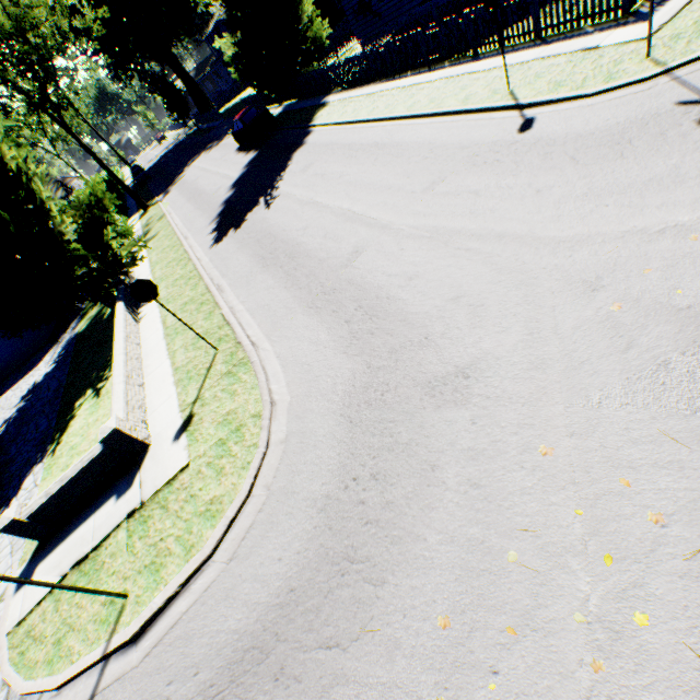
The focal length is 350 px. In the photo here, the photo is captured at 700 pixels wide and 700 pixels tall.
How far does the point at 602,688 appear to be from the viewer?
2.65 m

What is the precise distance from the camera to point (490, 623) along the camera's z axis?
10.4ft

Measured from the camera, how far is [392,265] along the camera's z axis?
7309 millimetres

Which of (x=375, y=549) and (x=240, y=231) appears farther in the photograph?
(x=240, y=231)

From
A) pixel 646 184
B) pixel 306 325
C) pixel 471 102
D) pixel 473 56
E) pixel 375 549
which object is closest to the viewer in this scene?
pixel 375 549

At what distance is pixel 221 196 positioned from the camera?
18.9m

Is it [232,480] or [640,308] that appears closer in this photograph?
[640,308]

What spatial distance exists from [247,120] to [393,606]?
2632 centimetres

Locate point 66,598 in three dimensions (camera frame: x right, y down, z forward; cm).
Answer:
(-482, 422, 594)

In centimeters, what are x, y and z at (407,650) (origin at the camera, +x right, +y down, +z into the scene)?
(55, 288, 335)

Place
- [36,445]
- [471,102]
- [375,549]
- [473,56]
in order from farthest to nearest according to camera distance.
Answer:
[473,56], [36,445], [471,102], [375,549]

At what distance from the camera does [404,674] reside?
326 centimetres

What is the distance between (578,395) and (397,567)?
9.15 feet

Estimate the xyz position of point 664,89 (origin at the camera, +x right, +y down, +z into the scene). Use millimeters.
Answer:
(5770, -4786, 6422)

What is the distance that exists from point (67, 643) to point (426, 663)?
223 inches

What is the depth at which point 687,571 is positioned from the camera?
9.16 feet

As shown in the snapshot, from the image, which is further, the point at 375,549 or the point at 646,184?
the point at 646,184

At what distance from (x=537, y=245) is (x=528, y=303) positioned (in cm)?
125

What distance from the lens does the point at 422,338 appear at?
5648 millimetres

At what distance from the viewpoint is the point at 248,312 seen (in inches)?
364

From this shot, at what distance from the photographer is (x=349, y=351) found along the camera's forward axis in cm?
632

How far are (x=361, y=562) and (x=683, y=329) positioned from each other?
444 cm

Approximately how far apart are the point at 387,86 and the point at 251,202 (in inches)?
311
